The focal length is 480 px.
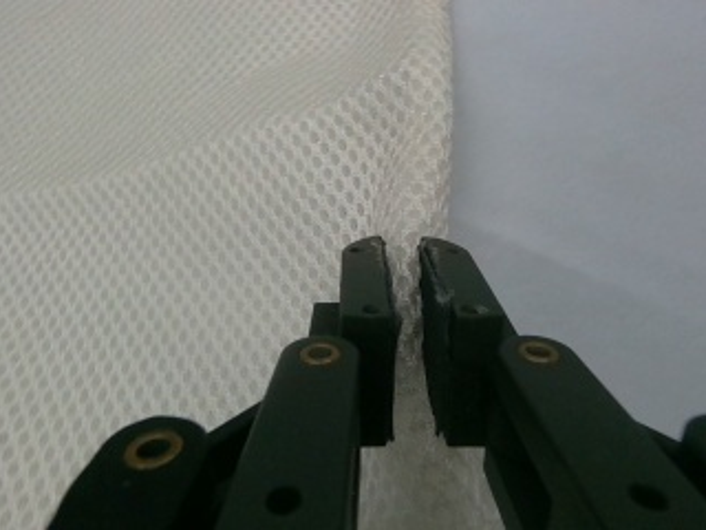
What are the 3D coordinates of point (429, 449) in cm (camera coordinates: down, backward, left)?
(3.5, -9.0, -1.4)

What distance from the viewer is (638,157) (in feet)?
0.403

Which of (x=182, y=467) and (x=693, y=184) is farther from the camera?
(x=693, y=184)

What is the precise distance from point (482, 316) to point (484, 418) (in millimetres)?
17

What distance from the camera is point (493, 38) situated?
0.149 meters

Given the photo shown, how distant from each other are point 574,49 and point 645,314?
83mm

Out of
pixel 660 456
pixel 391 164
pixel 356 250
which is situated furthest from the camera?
pixel 391 164

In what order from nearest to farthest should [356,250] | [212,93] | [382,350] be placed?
1. [382,350]
2. [356,250]
3. [212,93]

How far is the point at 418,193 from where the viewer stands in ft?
0.350

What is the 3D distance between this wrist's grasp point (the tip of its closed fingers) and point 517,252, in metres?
0.031

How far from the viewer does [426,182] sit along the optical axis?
108 mm

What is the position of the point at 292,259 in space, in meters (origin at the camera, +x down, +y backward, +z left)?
(-0.001, -0.119, 0.015)

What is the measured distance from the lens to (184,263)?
0.129 m

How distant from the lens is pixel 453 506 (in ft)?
0.287

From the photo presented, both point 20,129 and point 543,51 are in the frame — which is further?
point 20,129

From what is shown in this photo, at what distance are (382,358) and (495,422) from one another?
2.0 cm

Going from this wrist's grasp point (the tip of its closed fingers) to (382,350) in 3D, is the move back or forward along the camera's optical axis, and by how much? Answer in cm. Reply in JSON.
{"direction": "back", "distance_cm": 3.7}

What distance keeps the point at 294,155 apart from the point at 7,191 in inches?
4.17

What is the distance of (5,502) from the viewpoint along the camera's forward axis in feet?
0.343

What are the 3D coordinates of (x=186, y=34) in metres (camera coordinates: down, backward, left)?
(-0.086, -0.180, 0.062)

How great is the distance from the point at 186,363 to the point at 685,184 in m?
0.130

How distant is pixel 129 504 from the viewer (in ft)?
0.167

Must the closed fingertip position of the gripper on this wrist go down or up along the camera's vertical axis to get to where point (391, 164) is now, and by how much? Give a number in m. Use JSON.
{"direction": "up", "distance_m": 0.031}

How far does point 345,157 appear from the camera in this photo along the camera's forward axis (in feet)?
0.417

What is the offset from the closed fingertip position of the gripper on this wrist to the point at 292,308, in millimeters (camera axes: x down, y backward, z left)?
(4, -1, 28)

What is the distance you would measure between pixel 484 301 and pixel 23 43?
0.217m

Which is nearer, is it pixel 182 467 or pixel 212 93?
pixel 182 467
